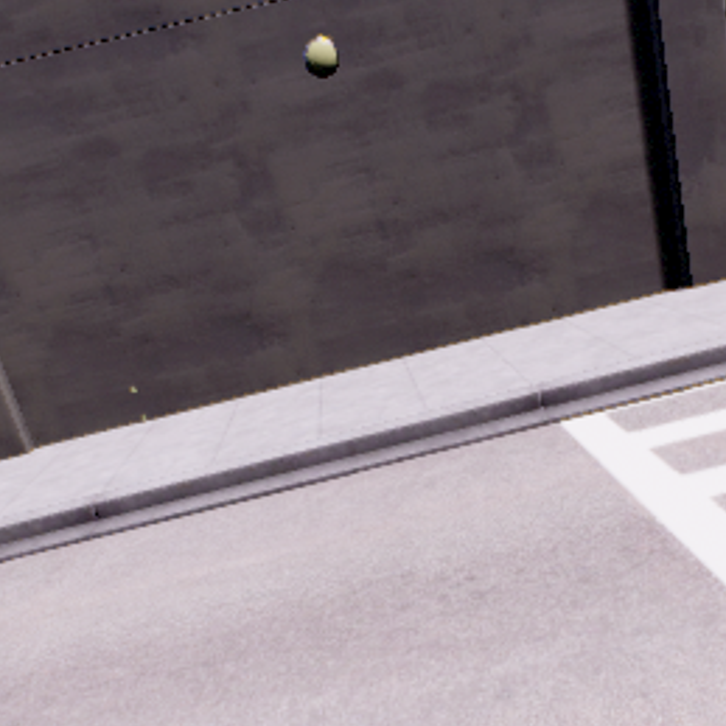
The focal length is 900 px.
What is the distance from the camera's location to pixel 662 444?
26.2ft

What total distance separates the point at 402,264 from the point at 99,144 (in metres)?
4.37

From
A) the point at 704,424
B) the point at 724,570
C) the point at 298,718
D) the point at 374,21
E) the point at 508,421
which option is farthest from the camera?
the point at 374,21

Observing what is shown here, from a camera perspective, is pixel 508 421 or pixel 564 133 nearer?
pixel 508 421

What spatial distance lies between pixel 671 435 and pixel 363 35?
7.46m

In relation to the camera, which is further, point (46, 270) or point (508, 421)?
point (46, 270)

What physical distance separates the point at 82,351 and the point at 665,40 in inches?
363

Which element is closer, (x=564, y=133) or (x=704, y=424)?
(x=704, y=424)

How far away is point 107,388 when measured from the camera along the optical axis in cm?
1362

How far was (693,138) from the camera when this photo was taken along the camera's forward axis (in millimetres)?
13075

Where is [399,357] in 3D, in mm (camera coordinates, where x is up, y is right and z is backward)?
(0, 593, -13693)

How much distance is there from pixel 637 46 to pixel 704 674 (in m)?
10.7

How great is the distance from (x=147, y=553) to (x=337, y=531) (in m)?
1.99

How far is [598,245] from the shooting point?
13.5 m

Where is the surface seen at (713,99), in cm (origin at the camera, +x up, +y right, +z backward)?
(359, 496, -1299)

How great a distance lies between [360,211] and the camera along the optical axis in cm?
1333

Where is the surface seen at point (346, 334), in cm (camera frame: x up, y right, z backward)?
(32, -20, -1361)

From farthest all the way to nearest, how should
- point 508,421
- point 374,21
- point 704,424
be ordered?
point 374,21, point 508,421, point 704,424

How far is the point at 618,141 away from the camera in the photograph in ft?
43.6

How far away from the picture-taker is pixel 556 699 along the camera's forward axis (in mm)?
4525

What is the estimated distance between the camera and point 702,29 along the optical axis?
1285cm

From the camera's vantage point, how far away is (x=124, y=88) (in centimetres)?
1298

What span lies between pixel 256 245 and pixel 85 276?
2.43m
